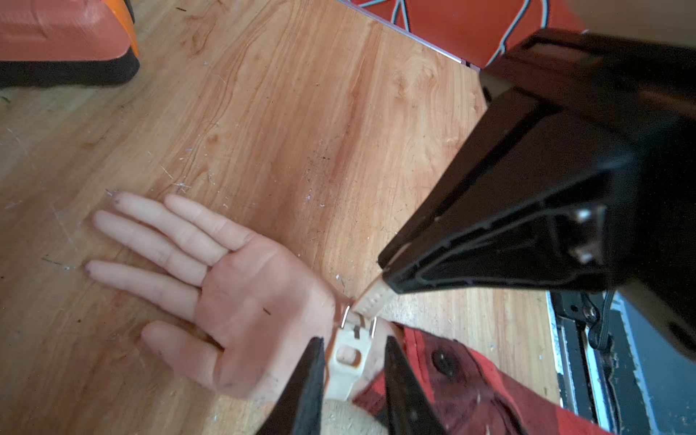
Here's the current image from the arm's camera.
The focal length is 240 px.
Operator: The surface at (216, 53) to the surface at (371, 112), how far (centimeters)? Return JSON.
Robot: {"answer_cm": 17.1}
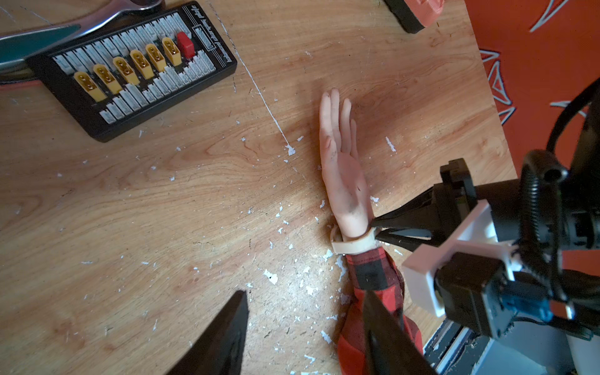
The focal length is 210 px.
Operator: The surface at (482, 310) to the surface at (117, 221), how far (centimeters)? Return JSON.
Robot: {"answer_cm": 27.8}
